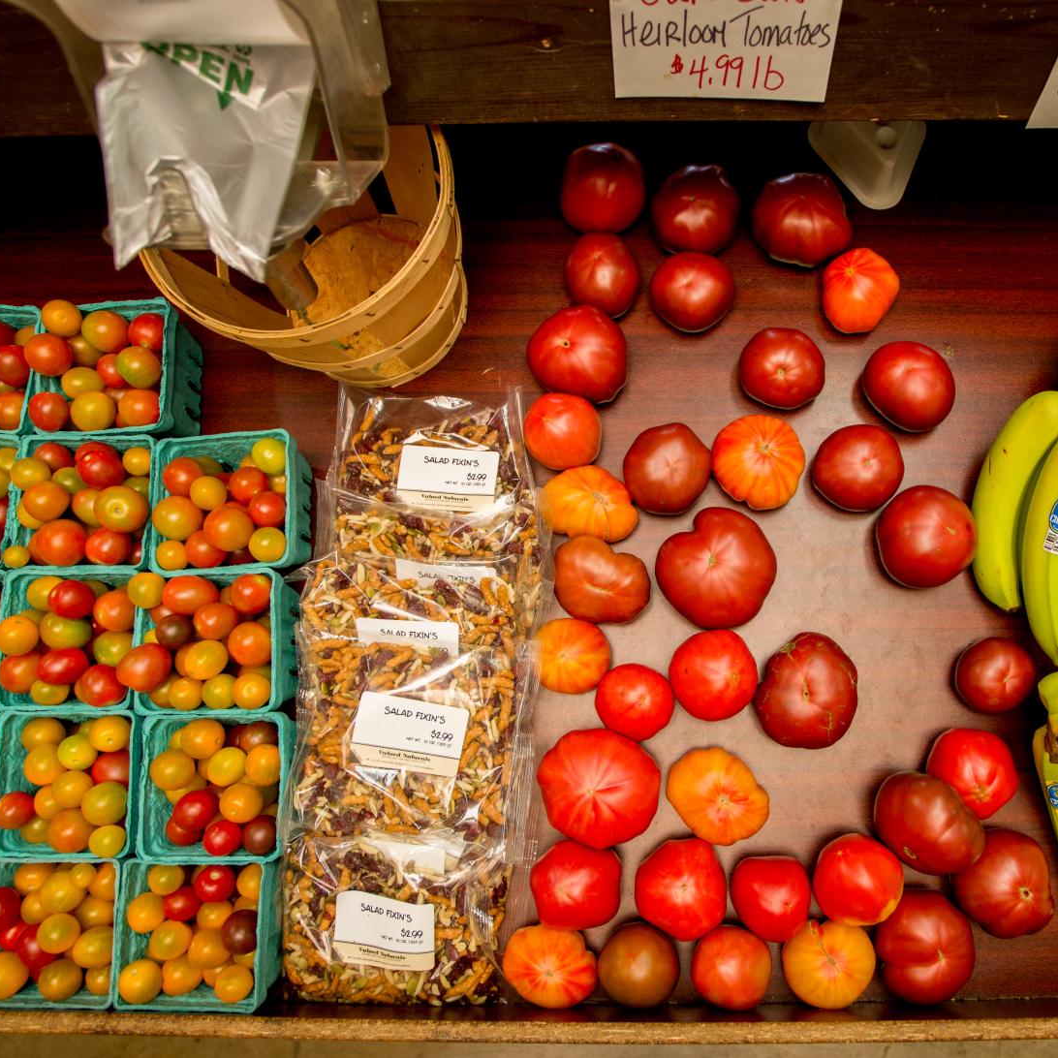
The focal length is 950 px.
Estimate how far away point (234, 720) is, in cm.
69.2
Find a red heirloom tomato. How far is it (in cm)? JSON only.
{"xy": [599, 787], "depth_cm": 65.5}
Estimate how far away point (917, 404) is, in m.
0.732
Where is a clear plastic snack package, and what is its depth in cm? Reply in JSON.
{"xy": [391, 920], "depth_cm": 64.2}
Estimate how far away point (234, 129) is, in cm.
48.2
